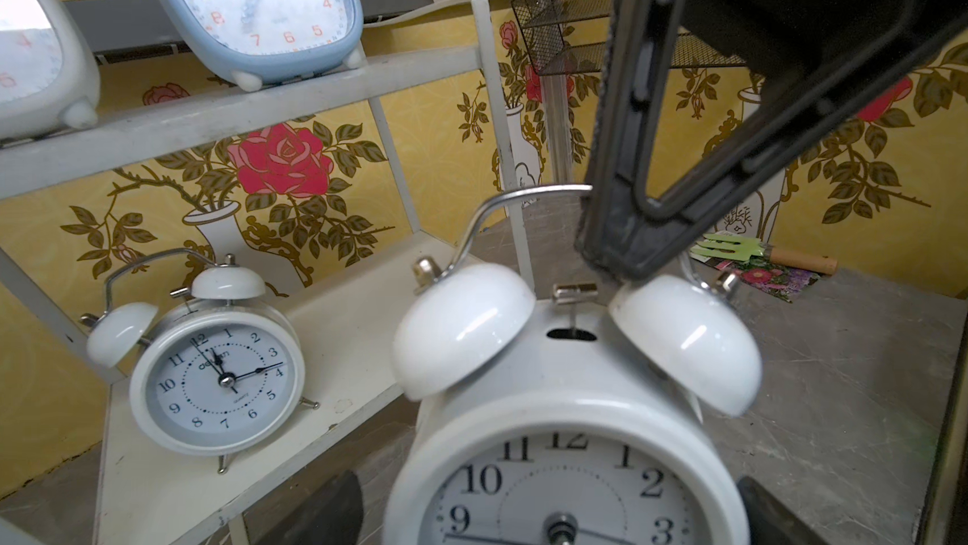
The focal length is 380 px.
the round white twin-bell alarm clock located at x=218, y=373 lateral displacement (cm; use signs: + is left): +17.1
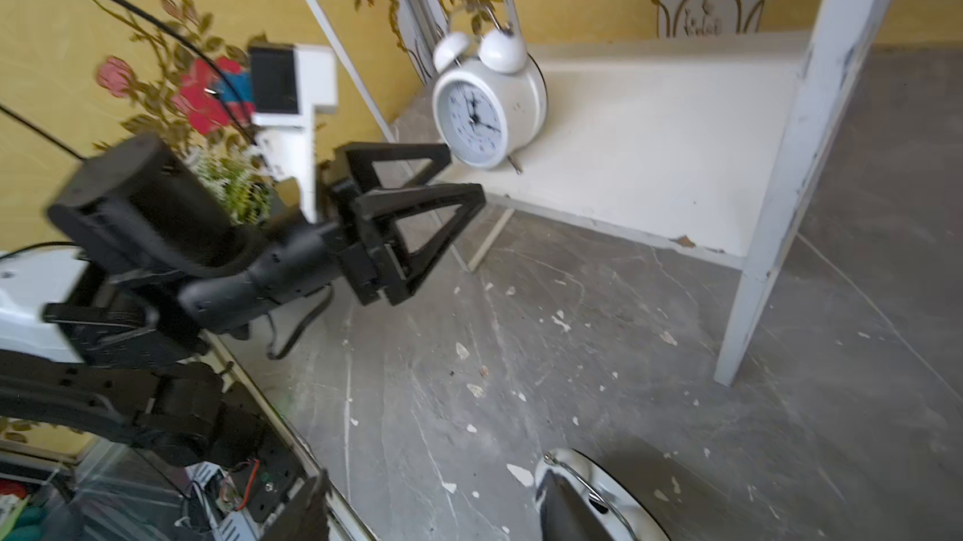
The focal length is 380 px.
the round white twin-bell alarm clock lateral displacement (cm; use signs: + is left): -4.1
